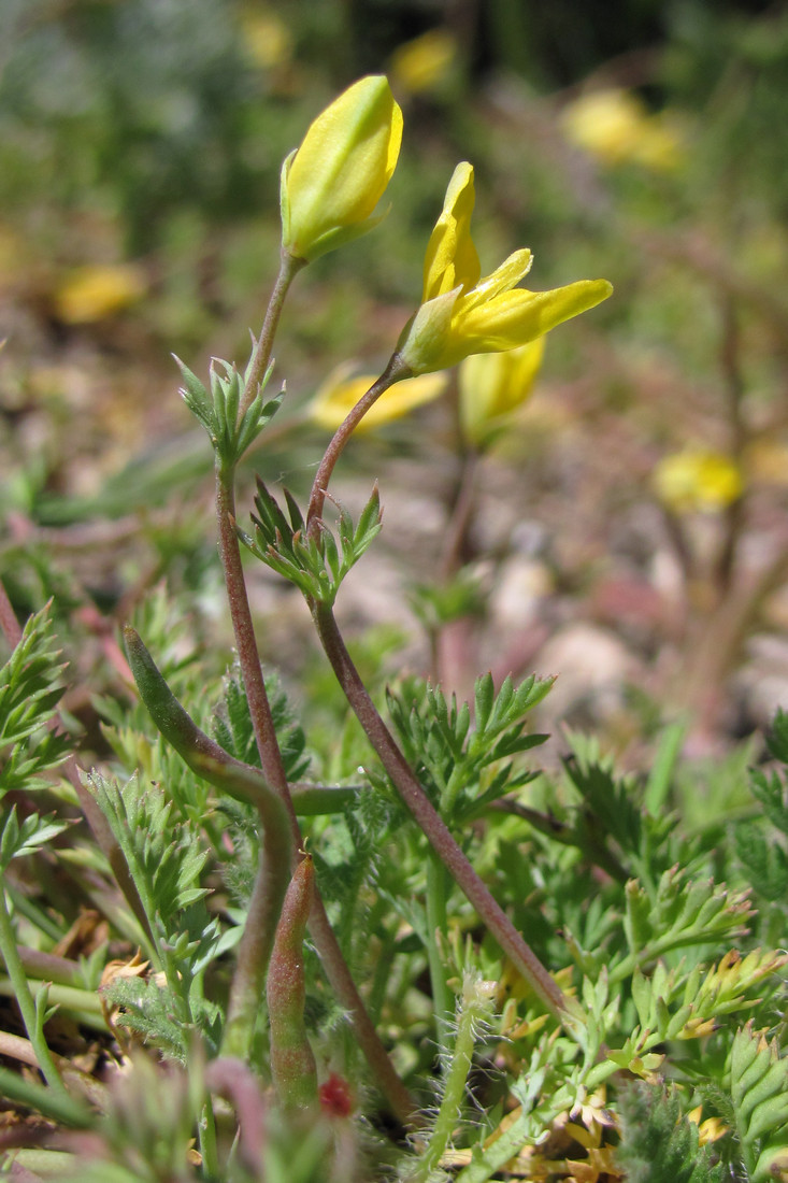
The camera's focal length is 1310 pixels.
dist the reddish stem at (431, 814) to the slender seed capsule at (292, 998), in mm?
14 mm
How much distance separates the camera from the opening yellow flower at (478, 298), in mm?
82 mm
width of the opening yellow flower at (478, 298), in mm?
11 mm
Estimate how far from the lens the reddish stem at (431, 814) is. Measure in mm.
80 mm
